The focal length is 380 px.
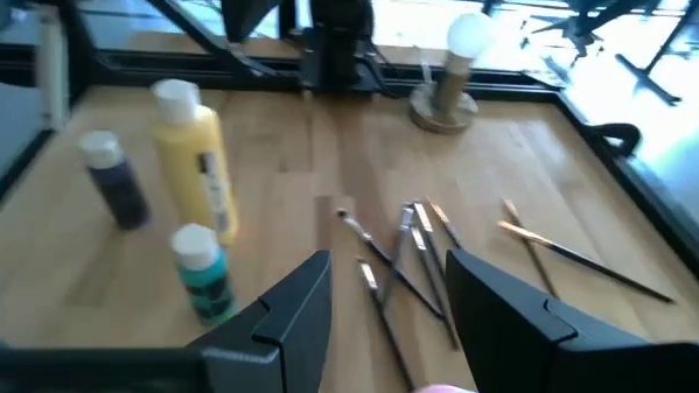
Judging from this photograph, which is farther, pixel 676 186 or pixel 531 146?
pixel 676 186

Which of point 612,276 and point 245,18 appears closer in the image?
point 245,18

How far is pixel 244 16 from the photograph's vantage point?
0.723 ft

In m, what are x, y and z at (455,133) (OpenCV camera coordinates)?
(0.153, -0.091, 0.541)

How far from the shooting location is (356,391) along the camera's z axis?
293mm

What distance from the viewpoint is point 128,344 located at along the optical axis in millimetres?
305

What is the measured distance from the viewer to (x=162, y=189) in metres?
0.42

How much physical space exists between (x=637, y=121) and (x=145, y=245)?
2.76 metres

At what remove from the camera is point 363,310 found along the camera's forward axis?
341 millimetres

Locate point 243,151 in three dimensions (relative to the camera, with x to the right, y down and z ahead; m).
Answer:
(-0.133, -0.057, 0.480)

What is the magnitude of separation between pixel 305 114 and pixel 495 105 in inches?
12.23

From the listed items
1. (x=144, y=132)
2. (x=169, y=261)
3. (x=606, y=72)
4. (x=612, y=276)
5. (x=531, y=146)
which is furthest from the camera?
(x=606, y=72)

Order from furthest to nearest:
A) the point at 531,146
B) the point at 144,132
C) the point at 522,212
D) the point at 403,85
the point at 403,85, the point at 531,146, the point at 144,132, the point at 522,212

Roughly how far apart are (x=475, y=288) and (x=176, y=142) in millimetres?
256

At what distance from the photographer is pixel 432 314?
344mm

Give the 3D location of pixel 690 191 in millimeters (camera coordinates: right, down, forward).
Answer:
(1700, -23, 1820)

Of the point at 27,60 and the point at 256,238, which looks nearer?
the point at 256,238

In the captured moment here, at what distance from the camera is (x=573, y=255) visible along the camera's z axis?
1.302 feet

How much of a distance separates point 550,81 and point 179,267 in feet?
2.12

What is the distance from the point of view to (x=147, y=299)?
1.091 feet

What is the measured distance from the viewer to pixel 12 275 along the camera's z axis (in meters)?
0.34

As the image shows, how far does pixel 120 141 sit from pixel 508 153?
0.51 meters

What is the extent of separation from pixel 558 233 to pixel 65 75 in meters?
0.64
